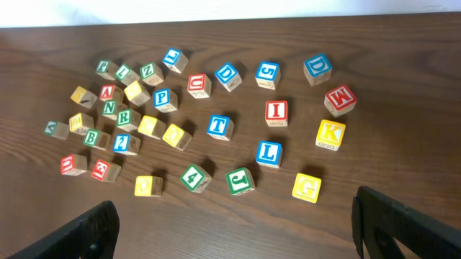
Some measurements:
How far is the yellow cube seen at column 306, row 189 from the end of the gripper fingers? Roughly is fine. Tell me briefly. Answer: 223 mm.
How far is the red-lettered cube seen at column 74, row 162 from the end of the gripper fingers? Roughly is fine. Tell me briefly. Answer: 431 mm.
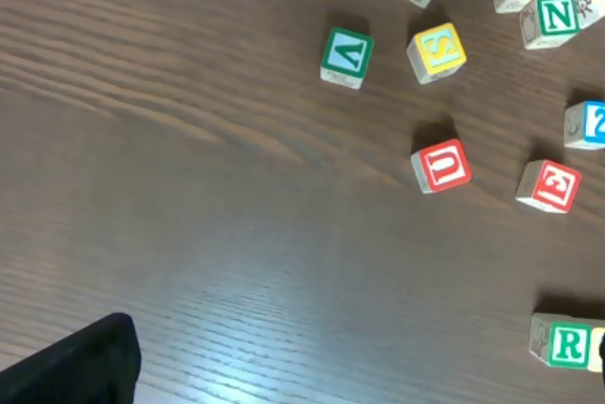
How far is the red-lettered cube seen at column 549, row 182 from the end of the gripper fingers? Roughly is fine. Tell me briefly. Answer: 273 mm.
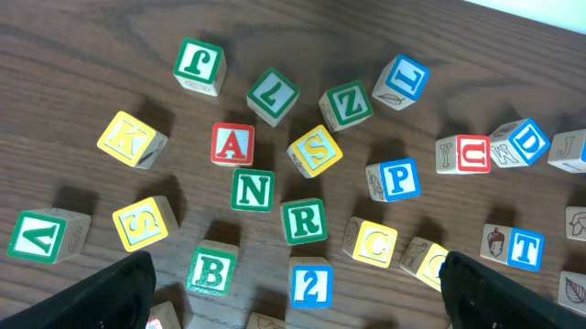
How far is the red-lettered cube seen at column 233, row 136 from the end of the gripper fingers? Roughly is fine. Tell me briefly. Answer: 140 mm.
